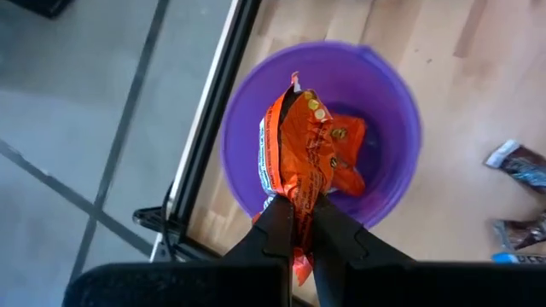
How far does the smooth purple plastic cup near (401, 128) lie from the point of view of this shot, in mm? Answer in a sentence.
The smooth purple plastic cup near (401, 128) lies at roughly 200 mm from the camera.
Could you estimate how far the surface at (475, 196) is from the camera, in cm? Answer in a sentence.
From where the picture was taken, the surface at (475, 196) is about 25.9 cm away.
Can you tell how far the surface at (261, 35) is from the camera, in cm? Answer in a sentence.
The surface at (261, 35) lies at roughly 34.4 cm from the camera.
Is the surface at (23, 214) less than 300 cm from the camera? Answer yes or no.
yes
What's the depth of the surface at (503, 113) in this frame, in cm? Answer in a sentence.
Along the camera's viewing axis, the surface at (503, 113) is 25.4 cm out.
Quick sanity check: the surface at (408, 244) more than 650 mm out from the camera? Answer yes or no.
no
